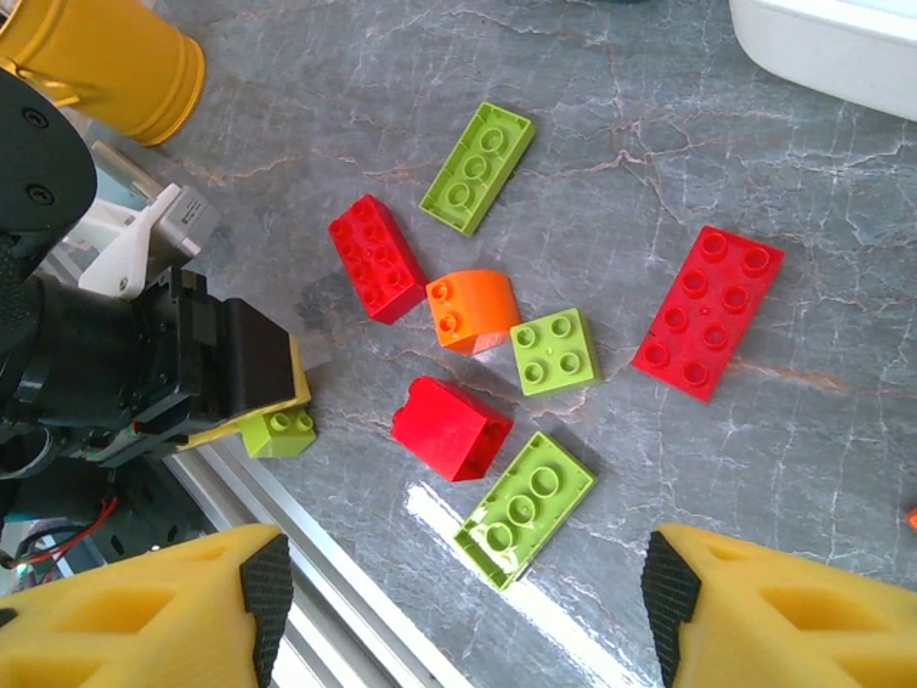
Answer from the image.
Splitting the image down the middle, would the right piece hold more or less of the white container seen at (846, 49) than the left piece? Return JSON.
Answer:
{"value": "more"}
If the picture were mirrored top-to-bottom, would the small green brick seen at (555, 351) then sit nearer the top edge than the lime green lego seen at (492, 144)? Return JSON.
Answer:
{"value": "yes"}
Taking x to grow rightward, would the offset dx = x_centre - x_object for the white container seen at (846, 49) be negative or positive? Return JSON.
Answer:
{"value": "negative"}
